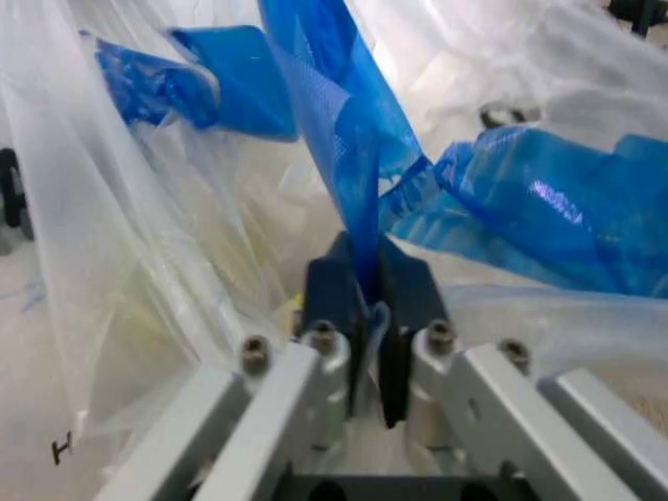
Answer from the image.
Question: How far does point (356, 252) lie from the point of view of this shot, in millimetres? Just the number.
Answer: 120

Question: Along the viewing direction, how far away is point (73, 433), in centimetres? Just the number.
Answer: 23.9

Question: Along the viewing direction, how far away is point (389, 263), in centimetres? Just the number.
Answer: 11.4

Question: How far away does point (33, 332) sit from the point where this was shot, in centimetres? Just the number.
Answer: 20.5

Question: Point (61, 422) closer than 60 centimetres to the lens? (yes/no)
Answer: yes

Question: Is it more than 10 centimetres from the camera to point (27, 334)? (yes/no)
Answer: yes

